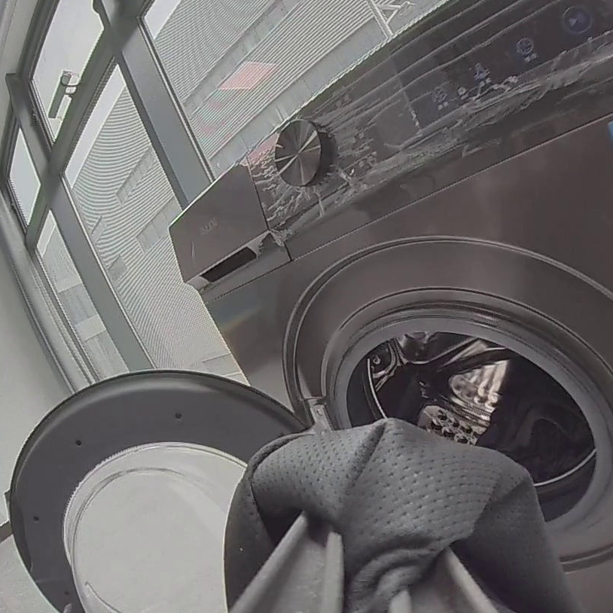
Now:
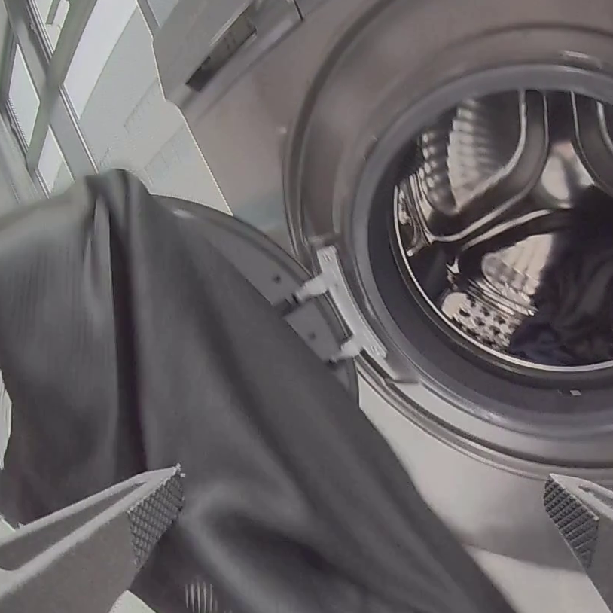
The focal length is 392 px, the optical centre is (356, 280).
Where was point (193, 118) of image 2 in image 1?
[208, 298]
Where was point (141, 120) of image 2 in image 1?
[141, 215]
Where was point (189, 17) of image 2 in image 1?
[201, 229]
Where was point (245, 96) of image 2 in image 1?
[249, 299]
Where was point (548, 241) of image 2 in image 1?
[502, 367]
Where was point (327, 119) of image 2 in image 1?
[313, 325]
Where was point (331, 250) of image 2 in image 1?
[321, 407]
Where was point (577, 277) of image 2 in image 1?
[516, 413]
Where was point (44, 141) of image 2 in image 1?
[44, 222]
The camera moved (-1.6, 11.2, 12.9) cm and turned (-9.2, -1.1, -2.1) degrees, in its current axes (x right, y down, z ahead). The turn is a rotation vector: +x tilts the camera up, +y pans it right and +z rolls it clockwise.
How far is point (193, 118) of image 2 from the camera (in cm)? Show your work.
In image 1: (208, 298)
Lens distortion: too large to triangulate
Depth by eye: about 39.5 cm
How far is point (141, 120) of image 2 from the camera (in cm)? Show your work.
In image 1: (141, 215)
Lens distortion: too large to triangulate
Depth by eye: about 172.0 cm
